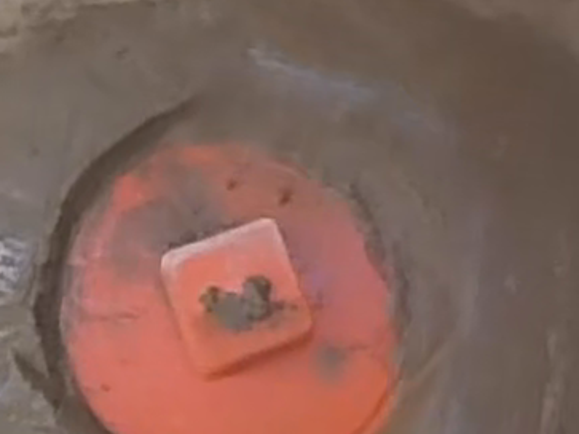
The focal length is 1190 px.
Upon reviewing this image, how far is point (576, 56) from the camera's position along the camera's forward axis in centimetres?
60.2

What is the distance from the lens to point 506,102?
1.926ft

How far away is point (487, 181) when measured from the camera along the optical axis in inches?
22.96

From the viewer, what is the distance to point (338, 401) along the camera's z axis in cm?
56.9

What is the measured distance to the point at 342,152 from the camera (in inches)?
22.98

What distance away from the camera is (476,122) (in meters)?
0.584

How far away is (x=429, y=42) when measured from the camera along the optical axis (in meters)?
0.594

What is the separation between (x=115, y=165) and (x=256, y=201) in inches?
2.78

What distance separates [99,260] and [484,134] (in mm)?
195

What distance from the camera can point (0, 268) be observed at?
55.2cm

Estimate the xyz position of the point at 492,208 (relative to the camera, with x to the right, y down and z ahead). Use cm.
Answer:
(9.7, -0.5, 58.4)

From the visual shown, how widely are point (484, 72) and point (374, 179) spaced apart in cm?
7.6

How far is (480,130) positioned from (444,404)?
0.132m

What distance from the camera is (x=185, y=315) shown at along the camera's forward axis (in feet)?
1.785

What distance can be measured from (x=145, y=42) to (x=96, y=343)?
150 mm

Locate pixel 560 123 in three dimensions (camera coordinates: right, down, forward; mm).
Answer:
(132, -46, 588)

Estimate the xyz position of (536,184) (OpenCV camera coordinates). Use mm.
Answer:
(119, -16, 583)
